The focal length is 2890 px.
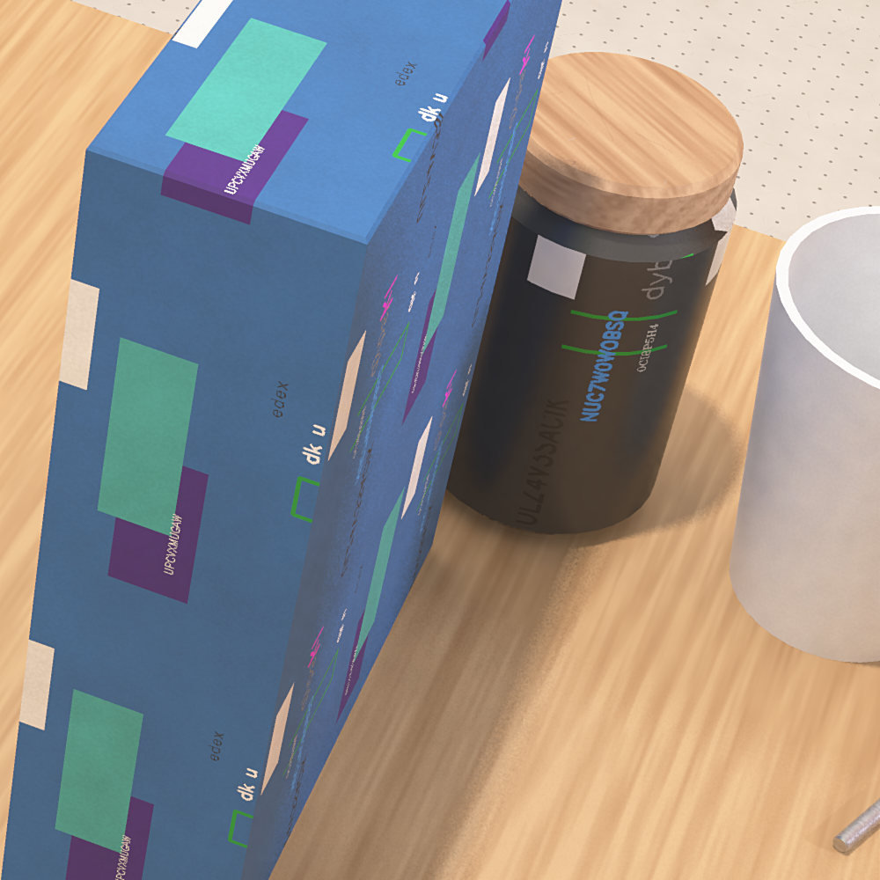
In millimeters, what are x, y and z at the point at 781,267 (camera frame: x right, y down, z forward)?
(86, -44, 728)

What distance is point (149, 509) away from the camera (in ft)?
1.885

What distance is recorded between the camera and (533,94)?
0.669 metres

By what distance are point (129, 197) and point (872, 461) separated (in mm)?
252

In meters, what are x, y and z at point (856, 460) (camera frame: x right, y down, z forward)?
(0.103, 0.005, 0.716)

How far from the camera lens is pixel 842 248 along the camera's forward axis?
2.478 ft

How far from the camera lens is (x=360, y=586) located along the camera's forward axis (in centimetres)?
66.3

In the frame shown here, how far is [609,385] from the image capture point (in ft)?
2.446

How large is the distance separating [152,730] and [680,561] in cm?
21.8

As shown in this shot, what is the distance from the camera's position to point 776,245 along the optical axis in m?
0.907

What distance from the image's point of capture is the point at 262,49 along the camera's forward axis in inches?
21.97

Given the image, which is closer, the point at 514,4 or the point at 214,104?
the point at 214,104

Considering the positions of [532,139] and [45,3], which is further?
[45,3]

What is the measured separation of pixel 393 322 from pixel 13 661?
0.186 meters

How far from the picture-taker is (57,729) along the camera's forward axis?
622mm

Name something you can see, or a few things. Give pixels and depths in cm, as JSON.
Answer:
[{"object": "jar", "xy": [597, 295], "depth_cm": 72.5}]

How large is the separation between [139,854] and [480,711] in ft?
0.405

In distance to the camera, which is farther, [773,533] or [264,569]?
[773,533]
